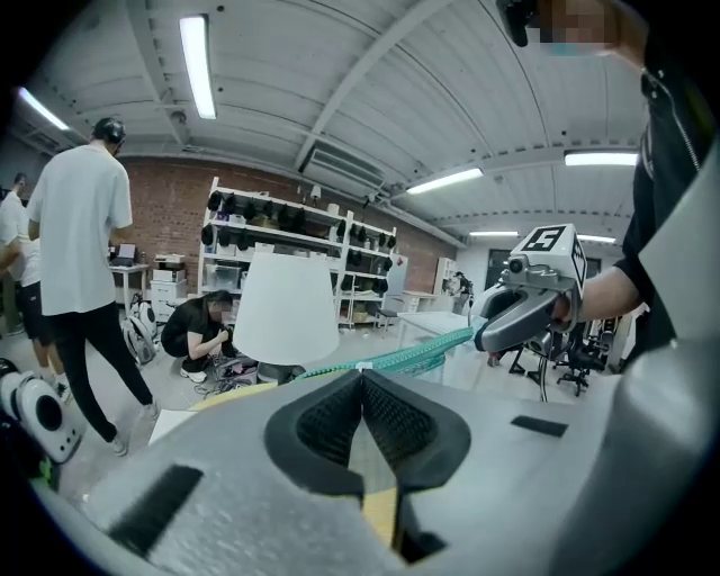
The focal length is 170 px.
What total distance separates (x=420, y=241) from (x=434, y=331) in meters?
4.141

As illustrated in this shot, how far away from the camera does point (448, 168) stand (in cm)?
222.2

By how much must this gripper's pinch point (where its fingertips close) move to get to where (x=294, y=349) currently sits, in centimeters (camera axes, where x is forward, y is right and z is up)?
(13.1, -10.9, -4.2)

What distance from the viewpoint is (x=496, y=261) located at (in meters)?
4.849

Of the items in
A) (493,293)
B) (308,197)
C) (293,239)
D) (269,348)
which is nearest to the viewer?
(493,293)

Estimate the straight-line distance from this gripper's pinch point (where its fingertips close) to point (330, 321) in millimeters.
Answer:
206

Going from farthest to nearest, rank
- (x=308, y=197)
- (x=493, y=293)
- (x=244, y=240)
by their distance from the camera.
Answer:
1. (x=308, y=197)
2. (x=244, y=240)
3. (x=493, y=293)

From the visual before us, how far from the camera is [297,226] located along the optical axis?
235.8 cm

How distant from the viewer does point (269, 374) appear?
1273 mm

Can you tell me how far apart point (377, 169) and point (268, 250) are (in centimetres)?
222.2

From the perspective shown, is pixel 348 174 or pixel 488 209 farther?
pixel 488 209

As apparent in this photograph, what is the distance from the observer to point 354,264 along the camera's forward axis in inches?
112.80

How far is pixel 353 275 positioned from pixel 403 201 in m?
2.384

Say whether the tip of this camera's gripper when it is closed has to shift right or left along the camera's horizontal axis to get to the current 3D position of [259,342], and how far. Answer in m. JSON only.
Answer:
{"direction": "left", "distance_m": 0.163}

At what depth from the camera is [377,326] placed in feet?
11.085

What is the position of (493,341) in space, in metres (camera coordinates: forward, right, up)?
(0.133, 0.126, -0.052)

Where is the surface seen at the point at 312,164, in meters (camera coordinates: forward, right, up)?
(2.300, -0.766, 1.948)

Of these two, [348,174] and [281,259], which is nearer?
[281,259]

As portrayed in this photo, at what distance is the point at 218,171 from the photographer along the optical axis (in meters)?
1.990

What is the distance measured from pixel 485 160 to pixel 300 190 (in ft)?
9.718

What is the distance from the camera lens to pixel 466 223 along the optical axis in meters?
3.849

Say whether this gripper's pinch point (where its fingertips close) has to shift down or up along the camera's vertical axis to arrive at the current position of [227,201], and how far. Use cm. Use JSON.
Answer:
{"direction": "up", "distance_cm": 113.1}

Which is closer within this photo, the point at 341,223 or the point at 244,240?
the point at 244,240

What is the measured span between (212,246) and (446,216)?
512.2cm

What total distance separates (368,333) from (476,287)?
454.2cm

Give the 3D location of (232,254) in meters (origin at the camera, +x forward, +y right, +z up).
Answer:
(1.866, -1.652, 0.418)

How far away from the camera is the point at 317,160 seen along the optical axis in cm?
219.2
